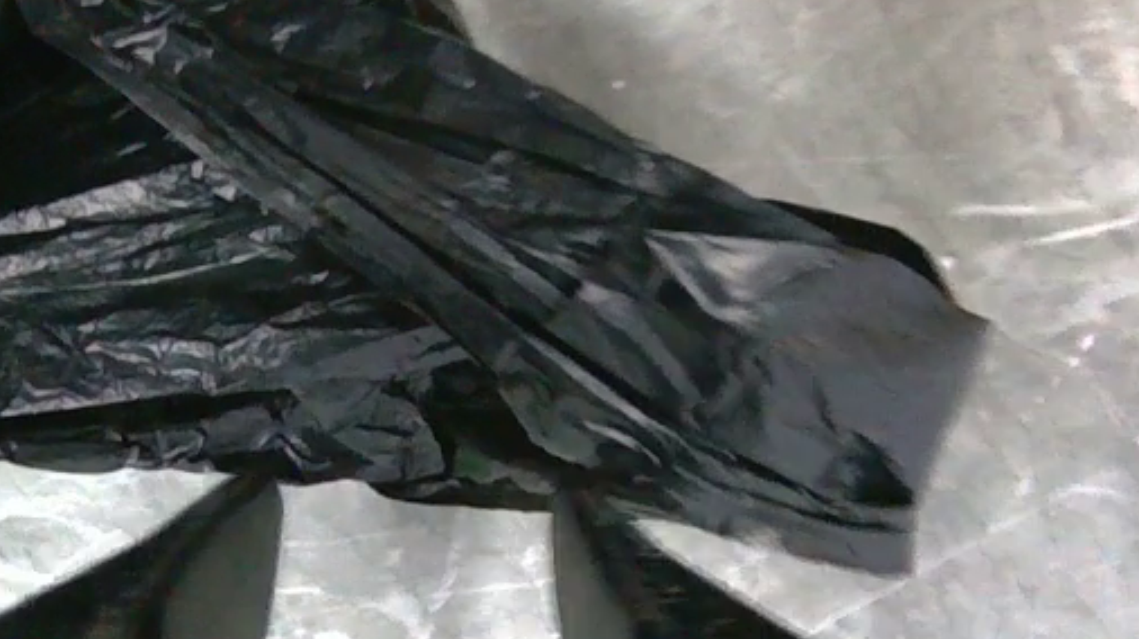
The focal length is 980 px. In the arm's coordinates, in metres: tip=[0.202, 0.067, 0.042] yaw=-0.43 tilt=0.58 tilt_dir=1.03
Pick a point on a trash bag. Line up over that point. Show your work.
Trash bag: at (28, 163)
Going straight down, the gripper lands at: (411, 471)
Error right in the image ≈ -0.051 m
Error up in the image ≈ 0.049 m
Image right, in the arm's axes = (cos(yaw), sin(yaw)) = (cos(-0.43), sin(-0.43)) = (0.909, -0.417)
Image up, in the arm's axes = (-sin(yaw), cos(yaw)) = (0.417, 0.909)
Move = error right * image right + error up * image up = -0.051 * (0.909, -0.417) + 0.049 * (0.417, 0.909) = (-0.026, 0.066) m
New position = tip + move = (0.202, 0.067) + (-0.026, 0.066) = (0.176, 0.133) m
Length of the move = sqrt((-0.026)^2 + 0.066^2) = 0.071 m
Lined up to begin with (within 0.02 m)? 0.071 >= 0.02, so no
